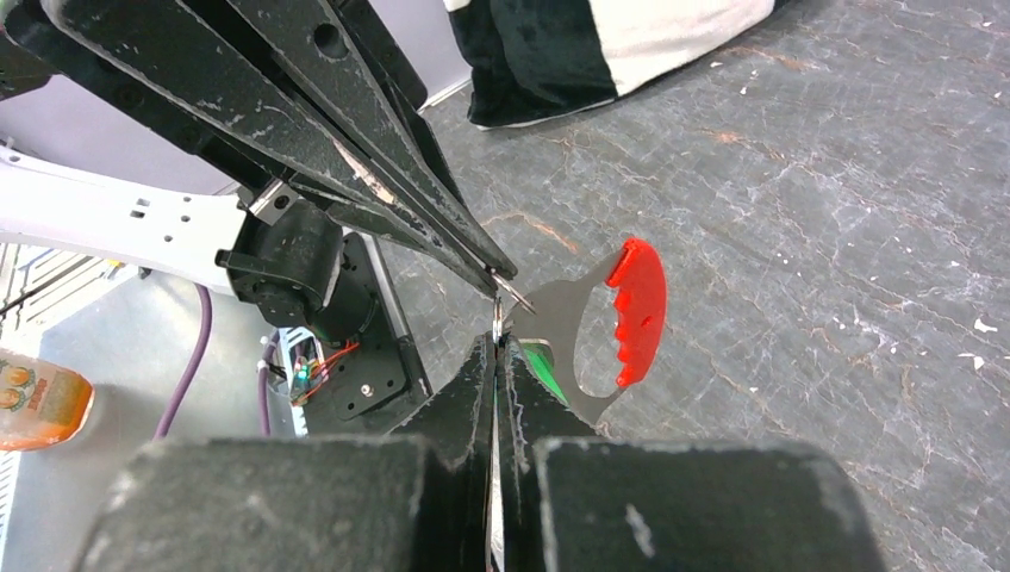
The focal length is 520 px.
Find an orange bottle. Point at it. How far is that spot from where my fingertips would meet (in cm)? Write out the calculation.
Where the fingertips would meet: at (496, 345), depth ≈ 15.0 cm
Orange bottle: at (47, 393), depth ≈ 51.6 cm
Ahead = object depth − fingertip depth = 51.6 − 15.0 = 36.6 cm
Right of the fingertips ≈ -45.9 cm
Down from the fingertips ≈ 9.0 cm
Distance = √(ahead² + right² + down²) = √(36.6² + (-45.9)² + 9.0²) = 59.4 cm
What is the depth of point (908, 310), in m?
0.340
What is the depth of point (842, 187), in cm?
39.5
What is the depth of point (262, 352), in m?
0.519
